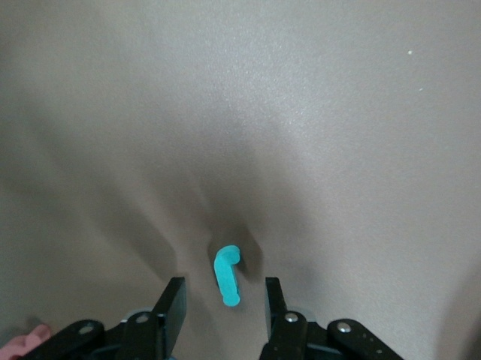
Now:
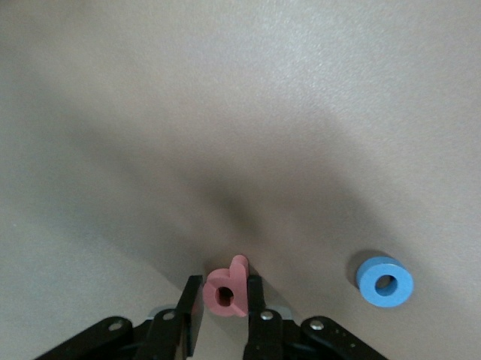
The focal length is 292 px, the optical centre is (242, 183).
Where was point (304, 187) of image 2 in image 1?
[115, 287]
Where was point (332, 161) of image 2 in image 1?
[141, 274]
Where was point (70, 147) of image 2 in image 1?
out of view
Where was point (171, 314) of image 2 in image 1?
on the gripper
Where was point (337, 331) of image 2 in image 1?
on the gripper
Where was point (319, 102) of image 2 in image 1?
[138, 227]
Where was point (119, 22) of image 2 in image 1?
out of view
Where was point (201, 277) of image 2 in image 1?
on the gripper
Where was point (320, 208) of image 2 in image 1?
[125, 307]
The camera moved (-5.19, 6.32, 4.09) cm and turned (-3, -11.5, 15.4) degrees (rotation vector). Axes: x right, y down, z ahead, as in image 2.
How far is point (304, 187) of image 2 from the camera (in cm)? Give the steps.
Match in image 1: (115, 287)
Lens distortion: small
With the camera's turn undone = (115, 287) rotated by (3, 11.5, -15.4) degrees = (208, 285)
Shift in y = 285 - 187 = 98 px
Pixels from centre = 285 - 183 = 102 px
Depth = (focal length * move down - pixels from centre * move ahead) / shift = (292 * 6.32 - 102 * 4.09) / 98 = (1845.44 - 417.18) / 98 = 1428.26 / 98 = 14.6 cm
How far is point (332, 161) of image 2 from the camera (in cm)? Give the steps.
Match in image 1: (141, 274)
Lens distortion: small
With the camera's turn undone = (141, 274) rotated by (3, 11.5, -15.4) degrees = (227, 269)
Shift in y = 269 - 161 = 108 px
Pixels from centre = 269 - 183 = 86 px
Depth = (focal length * move down - pixels from centre * move ahead) / shift = (292 * 6.32 - 86 * 4.09) / 108 = (1845.44 - 351.74) / 108 = 1493.7 / 108 = 13.8 cm
